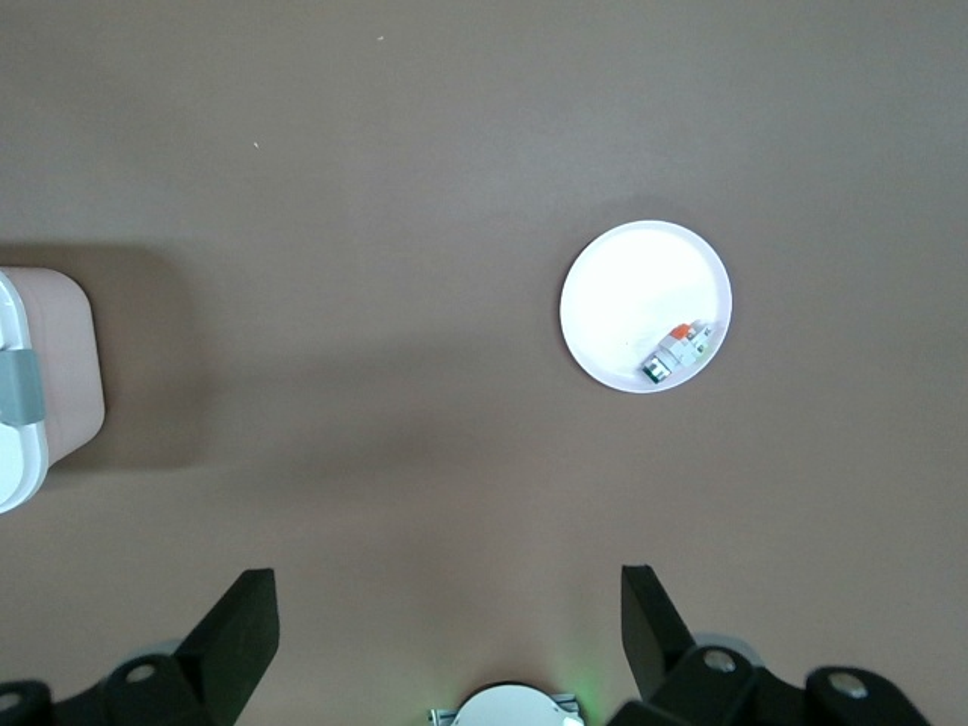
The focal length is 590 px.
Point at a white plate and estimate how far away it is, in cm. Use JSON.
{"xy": [646, 279], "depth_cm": 63.4}
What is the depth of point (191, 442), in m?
0.67
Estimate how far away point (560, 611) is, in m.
0.72
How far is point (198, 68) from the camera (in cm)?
58.8
